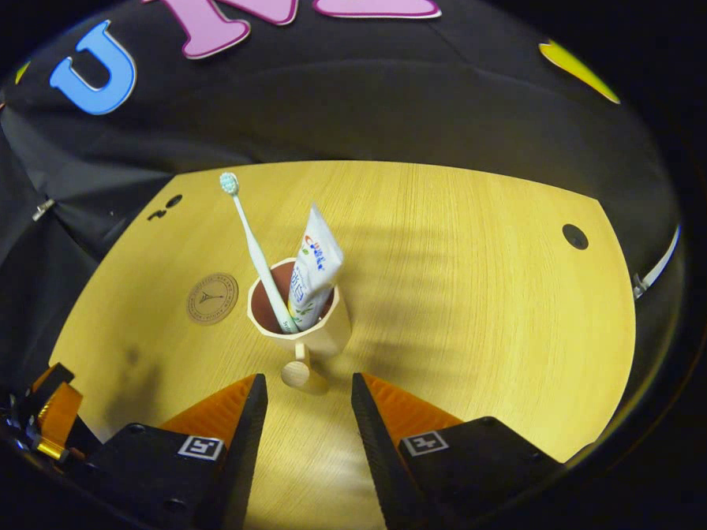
Looking through the camera, pixel (308, 345) is about 18 centimeters away.
In this image, the depth of pixel (102, 277) is roughly 38 centimeters.
Between pixel (488, 191) and pixel (462, 313), the more distant from the lens is pixel (488, 191).
From the viewpoint of this photo, pixel (144, 349) is 26 centimeters away.
